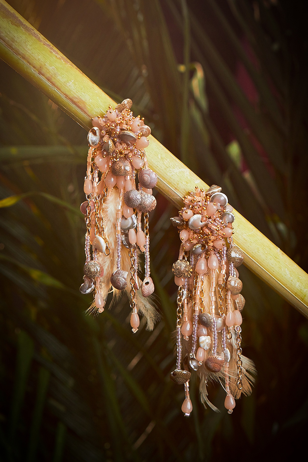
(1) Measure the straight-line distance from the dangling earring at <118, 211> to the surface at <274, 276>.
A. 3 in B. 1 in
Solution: A
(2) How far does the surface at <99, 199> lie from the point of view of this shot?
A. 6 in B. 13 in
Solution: A
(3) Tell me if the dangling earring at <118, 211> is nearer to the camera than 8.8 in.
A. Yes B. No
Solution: A
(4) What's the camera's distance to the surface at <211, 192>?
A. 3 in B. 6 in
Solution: B
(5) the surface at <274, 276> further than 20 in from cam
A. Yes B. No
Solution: B
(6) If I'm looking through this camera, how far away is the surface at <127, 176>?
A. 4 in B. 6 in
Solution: B
